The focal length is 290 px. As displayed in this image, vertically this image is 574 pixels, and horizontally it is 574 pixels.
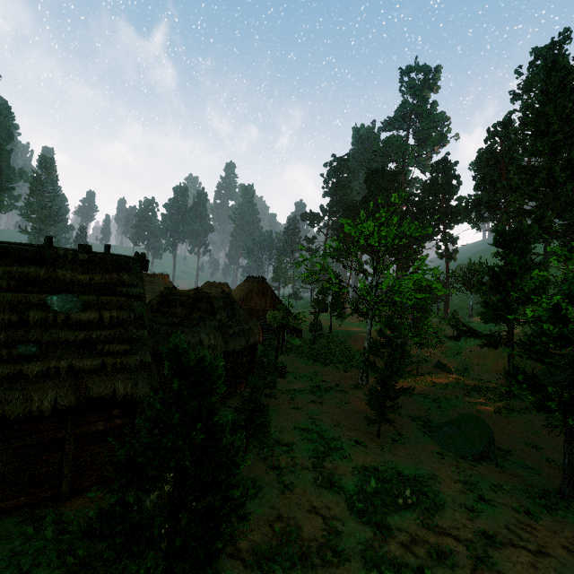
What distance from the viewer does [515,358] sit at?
28.2m

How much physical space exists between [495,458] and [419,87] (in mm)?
81319

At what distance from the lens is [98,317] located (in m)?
10.4

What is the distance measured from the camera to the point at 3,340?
28.1 feet

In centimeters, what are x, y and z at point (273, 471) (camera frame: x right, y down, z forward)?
(-53, 750, 1168)

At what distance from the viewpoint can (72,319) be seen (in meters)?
9.93

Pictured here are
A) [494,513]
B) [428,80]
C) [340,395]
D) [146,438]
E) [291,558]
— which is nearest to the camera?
[146,438]

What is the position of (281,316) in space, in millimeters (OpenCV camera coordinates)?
(-844, 4218, 41531)

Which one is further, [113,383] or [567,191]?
[567,191]

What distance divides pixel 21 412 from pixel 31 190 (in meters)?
95.5

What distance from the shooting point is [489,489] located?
38.5ft

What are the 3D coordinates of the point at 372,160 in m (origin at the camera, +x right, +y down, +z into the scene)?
(21.90, -32.45, 73.38)

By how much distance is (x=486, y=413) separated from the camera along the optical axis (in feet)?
59.8

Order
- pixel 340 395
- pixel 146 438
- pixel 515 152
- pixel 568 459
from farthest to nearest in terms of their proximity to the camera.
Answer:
pixel 515 152, pixel 340 395, pixel 568 459, pixel 146 438

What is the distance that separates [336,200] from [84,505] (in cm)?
6551

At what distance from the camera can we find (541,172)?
36.4m

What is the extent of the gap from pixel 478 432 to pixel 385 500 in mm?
7472

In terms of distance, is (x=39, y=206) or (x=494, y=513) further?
(x=39, y=206)

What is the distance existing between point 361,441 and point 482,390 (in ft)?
49.8

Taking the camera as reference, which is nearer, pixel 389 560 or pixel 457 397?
pixel 389 560

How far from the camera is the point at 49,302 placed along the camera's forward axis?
9.80 meters

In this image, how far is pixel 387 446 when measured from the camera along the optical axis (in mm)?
14336

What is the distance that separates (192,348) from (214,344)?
1.18 metres
